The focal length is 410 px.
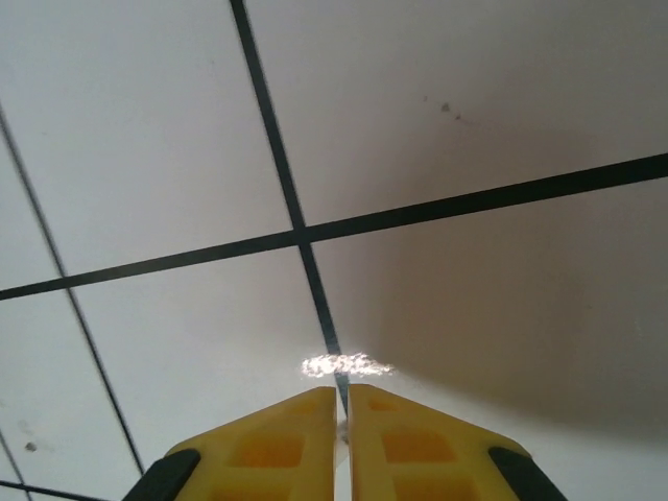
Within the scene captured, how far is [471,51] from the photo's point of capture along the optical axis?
3.00 inches

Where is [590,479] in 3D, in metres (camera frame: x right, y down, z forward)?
(0.057, 0.050, 0.090)

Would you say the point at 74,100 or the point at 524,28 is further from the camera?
the point at 74,100

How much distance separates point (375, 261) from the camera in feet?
0.315

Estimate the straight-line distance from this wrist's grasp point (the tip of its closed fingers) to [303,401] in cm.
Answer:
1.5

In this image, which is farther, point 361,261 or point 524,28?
point 361,261

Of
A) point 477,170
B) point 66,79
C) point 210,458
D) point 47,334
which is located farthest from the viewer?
point 47,334

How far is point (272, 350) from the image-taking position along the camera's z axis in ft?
0.381

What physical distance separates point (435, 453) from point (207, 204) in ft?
0.266

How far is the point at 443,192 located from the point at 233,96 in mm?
55

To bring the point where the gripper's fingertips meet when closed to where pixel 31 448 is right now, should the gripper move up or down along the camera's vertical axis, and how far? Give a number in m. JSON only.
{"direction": "down", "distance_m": 0.057}

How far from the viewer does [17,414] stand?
0.191m

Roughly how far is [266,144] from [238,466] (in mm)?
69

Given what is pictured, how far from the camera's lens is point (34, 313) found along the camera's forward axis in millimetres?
160

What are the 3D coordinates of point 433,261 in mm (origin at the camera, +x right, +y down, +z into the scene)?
(22, 1, 90)

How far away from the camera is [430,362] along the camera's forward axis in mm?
98

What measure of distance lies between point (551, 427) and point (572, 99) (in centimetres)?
6.8

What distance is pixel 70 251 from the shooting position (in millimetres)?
140

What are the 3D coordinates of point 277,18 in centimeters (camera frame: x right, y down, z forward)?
(-1.2, -5.1, 8.9)

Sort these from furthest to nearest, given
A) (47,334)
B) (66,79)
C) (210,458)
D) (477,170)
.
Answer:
1. (47,334)
2. (66,79)
3. (477,170)
4. (210,458)

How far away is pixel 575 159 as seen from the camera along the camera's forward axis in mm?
74

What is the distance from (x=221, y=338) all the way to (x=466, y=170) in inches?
3.28

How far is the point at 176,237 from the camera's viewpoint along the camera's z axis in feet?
0.389

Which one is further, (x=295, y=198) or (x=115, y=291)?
(x=115, y=291)

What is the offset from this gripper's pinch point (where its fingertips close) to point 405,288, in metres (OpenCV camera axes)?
(0.014, -0.027, 0.002)

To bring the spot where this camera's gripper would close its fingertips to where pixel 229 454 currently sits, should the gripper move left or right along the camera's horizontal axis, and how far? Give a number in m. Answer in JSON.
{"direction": "left", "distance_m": 0.018}
